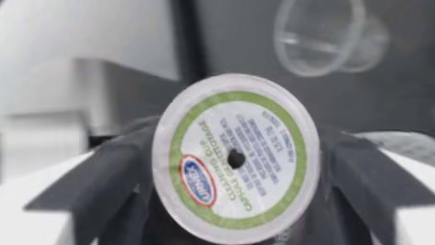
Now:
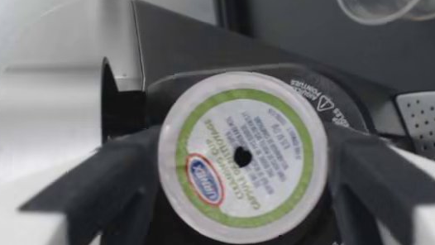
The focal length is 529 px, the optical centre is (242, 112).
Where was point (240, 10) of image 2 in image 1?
[197, 68]
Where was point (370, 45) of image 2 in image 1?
[314, 95]
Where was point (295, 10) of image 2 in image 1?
[247, 66]
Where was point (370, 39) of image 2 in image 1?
[313, 90]
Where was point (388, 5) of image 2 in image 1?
[325, 59]
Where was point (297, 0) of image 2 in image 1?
[248, 58]
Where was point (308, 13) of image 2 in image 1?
[259, 69]
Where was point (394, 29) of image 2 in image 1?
[333, 80]
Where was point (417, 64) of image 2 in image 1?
[353, 110]
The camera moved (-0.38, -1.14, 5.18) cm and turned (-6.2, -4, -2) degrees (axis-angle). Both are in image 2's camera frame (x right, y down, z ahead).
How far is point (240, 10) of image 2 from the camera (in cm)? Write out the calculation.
Same point in image 1: (197, 68)
Lens distortion: small
Without the rotation = (197, 68) rotated by (6.2, 4, 2) degrees = (236, 9)
Shift in x = 236 − 240 = -4 px, too small to triangulate
Depth by eye ≈ 62.6 cm
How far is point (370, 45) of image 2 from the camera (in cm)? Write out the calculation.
Same point in image 1: (314, 95)
Lens distortion: small
Without the rotation = (314, 95) rotated by (6.2, 4, 2) degrees = (354, 40)
Shift in x = 354 − 370 = -16 px
Pixels from centre = 354 − 242 = 112 px
Depth = (focal length × move right − pixels from centre × move ahead) / shift = (529 × (-0.38) − 112 × 5.18) / (-16) = (-201.02 − 580.16) / (-16) = -781.18 / (-16) = 48.8 cm
